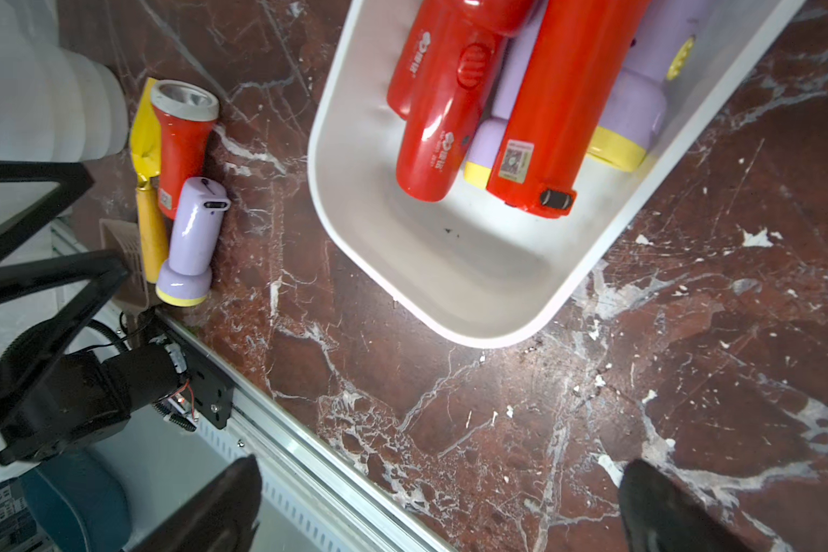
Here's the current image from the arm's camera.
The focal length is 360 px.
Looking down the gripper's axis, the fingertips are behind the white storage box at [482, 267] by 15.9 centimetres.
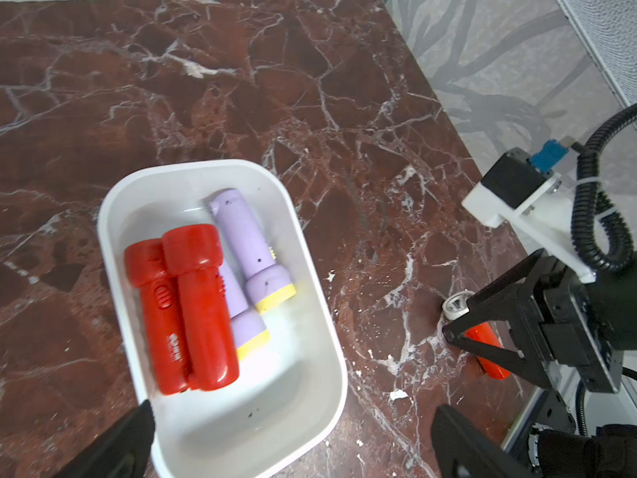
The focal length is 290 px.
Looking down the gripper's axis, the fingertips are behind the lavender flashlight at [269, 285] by 17.2 centimetres.
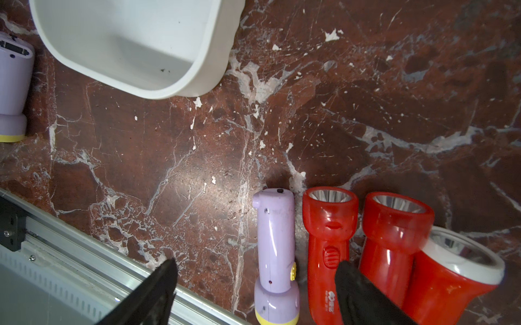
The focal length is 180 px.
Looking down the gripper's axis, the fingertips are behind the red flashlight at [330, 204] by 5.5 centimetres.
